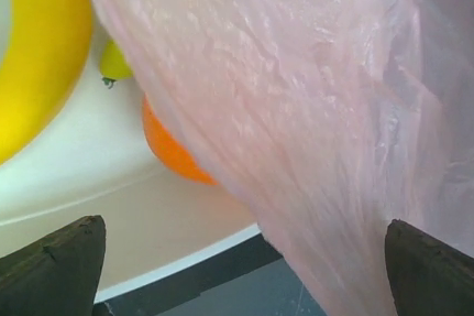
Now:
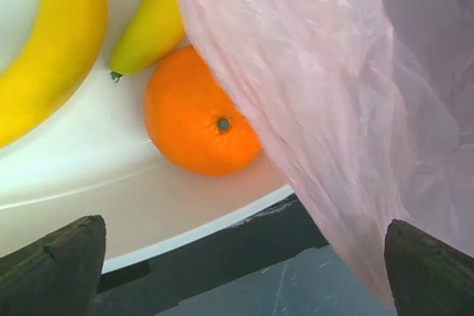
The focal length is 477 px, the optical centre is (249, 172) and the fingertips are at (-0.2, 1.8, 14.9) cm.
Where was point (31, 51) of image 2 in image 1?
[9, 68]
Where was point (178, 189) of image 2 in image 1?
[179, 196]
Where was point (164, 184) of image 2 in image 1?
[165, 191]
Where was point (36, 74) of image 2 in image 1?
[18, 92]
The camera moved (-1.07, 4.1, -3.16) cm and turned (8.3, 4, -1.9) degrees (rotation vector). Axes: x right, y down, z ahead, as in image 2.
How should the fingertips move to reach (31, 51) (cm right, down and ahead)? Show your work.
In image 1: (9, 68)
Lens distortion: small
Without the rotation = (9, 68) rotated by (-8.3, -4, 1.9) degrees = (-26, 128)
Shift in y = 128 - 51 = 77 px
Pixels from centre = 128 - 172 = -44 px
Depth = (focal length * move down - pixels from centre * move ahead) / shift = (477 * 4.1 - (-44) * (-3.16)) / 77 = (1955.7 - 139.04) / 77 = 1816.66 / 77 = 23.6 cm
Right of the camera = (x - centre x) * depth / focal length = (31 - 249) * 23.6 / 477 = -10.8 cm
Down from the camera = (y - centre y) * depth / focal length = (51 - 172) * 23.6 / 477 = -6.0 cm
From the fingertips = (right, down, depth) - fingertips = (-10.8, -6.0, 23.6) - (-0.2, 1.8, 14.9) = (-10.6, -7.8, 8.7) cm
Between the fingers? no
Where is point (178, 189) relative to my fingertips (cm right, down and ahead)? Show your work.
In image 1: (179, 196)
Lens distortion: small
Without the rotation = (179, 196) rotated by (-8.3, -4, 1.9) degrees = (141, 264)
Shift in y = 264 - 189 = 75 px
Pixels from centre = 264 - 172 = 92 px
Depth = (focal length * move down - pixels from centre * move ahead) / shift = (477 * 4.1 - 92 * (-3.16)) / 75 = (1955.7 - (-290.72)) / 75 = 2246.42 / 75 = 30.0 cm
Right of the camera = (x - centre x) * depth / focal length = (178 - 249) * 30.0 / 477 = -4.5 cm
Down from the camera = (y - centre y) * depth / focal length = (189 - 172) * 30.0 / 477 = 1.1 cm
From the fingertips = (right, down, depth) - fingertips = (-4.5, 1.1, 30.0) - (-0.2, 1.8, 14.9) = (-4.3, -0.7, 15.1) cm
Between the fingers? no
